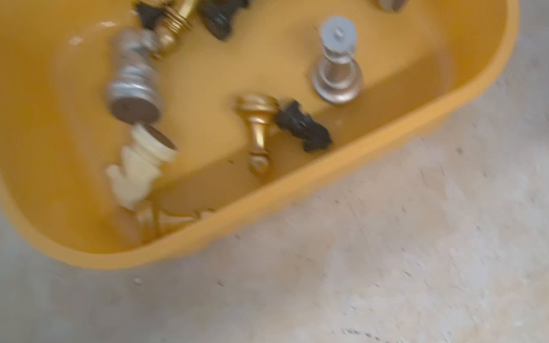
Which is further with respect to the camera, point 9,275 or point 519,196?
point 9,275

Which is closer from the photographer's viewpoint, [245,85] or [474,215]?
[474,215]

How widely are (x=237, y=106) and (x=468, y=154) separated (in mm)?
136

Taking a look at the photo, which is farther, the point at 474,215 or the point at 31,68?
the point at 31,68

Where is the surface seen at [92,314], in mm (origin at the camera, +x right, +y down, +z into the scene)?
(-96, 74, 233)

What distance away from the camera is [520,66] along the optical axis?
24.0cm

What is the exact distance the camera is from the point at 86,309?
0.769ft

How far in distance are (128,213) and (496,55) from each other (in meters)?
0.204

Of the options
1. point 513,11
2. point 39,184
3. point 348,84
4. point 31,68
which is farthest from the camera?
point 31,68

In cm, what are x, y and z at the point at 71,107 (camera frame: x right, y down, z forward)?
(-11.0, -3.0, 26.2)

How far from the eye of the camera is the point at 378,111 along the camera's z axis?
0.786 feet

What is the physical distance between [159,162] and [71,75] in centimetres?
7.2

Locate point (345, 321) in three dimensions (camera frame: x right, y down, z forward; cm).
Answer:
(4.0, 7.8, 21.4)

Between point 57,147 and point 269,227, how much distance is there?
0.393 ft

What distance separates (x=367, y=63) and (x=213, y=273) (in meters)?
0.146

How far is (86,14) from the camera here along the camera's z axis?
0.273 meters

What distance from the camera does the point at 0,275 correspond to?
0.246 meters

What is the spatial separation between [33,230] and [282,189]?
100mm

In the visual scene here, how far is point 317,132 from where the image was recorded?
23.5cm

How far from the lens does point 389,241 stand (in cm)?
22.2

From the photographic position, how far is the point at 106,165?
0.251 metres

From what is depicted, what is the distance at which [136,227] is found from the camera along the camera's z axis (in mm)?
239

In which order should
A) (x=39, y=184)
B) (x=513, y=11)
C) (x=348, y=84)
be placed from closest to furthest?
(x=513, y=11)
(x=39, y=184)
(x=348, y=84)
